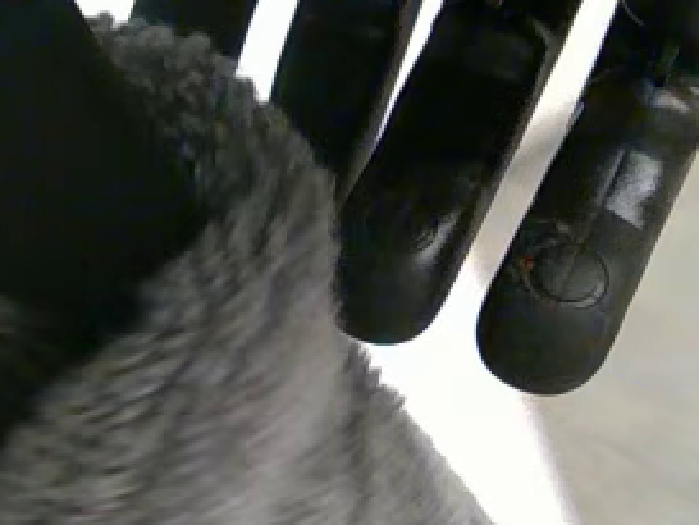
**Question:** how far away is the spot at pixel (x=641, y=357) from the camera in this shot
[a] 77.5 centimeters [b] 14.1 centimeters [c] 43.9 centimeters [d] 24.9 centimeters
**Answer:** [a] 77.5 centimeters

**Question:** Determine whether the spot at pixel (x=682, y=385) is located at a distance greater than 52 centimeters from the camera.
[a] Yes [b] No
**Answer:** [a] Yes

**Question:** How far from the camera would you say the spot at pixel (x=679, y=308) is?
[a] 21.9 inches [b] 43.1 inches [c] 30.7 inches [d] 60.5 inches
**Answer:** [c] 30.7 inches

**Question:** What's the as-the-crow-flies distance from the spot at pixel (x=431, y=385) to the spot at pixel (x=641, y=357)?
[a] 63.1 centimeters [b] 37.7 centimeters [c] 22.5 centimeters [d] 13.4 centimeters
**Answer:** [c] 22.5 centimeters

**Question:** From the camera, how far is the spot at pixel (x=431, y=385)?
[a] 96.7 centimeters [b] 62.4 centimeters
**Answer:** [b] 62.4 centimeters

